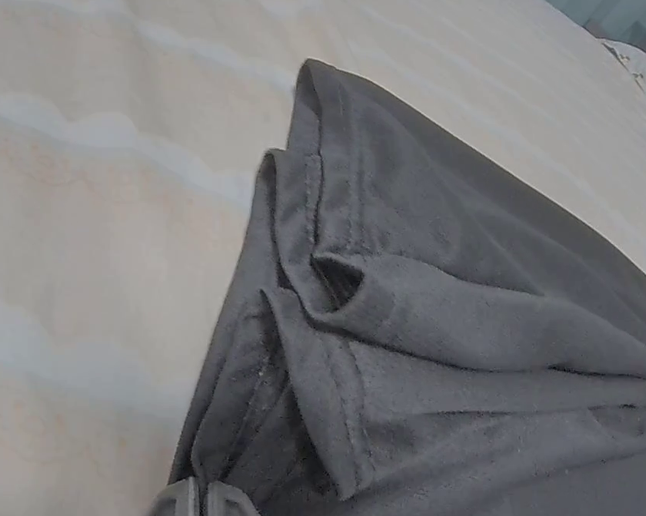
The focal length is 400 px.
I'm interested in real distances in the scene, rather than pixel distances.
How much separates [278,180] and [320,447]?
0.088 m

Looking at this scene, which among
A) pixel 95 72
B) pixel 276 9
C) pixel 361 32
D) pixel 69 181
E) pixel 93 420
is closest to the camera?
pixel 93 420

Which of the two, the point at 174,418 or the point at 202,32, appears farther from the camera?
the point at 202,32

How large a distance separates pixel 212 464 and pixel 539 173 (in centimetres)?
28.1

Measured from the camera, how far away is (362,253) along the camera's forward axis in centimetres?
13.9

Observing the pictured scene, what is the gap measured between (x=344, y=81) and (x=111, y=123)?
4.14 inches

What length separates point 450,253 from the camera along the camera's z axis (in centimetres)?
16.6

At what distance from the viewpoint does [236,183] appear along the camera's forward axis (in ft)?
0.457

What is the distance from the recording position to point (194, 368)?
10.0cm

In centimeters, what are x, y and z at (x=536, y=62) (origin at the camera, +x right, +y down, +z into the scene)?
(27.1, -23.5, 46.2)

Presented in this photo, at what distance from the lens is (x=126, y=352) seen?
93 mm

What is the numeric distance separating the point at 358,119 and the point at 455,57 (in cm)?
20.4

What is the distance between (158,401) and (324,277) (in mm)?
64

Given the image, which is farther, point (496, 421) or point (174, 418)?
point (496, 421)

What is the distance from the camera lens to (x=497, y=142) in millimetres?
266

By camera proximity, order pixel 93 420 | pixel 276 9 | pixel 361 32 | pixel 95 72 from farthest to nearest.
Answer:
pixel 361 32
pixel 276 9
pixel 95 72
pixel 93 420

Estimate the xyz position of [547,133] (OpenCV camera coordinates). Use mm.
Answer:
(195, -105, 332)

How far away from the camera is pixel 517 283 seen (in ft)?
0.600

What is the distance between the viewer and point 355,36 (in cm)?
24.8

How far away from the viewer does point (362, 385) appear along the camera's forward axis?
119mm

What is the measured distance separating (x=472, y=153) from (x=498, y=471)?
0.153 meters

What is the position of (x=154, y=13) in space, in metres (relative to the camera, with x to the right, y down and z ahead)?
(-0.076, -0.126, 0.171)

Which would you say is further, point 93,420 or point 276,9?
point 276,9
